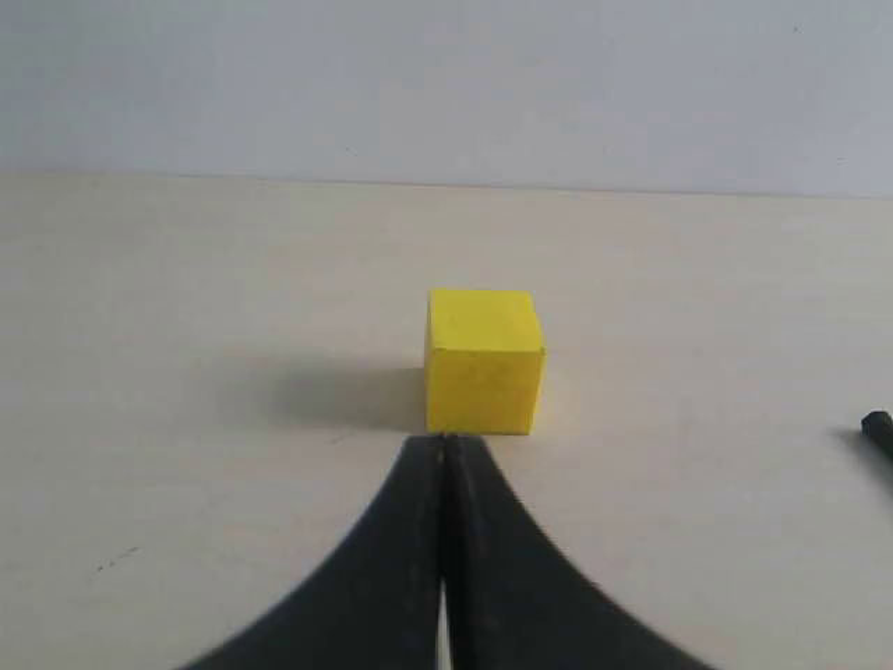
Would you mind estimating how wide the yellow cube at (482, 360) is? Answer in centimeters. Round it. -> 6
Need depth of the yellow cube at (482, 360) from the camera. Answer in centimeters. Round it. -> 36
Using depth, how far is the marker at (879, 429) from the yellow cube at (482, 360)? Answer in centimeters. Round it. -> 24
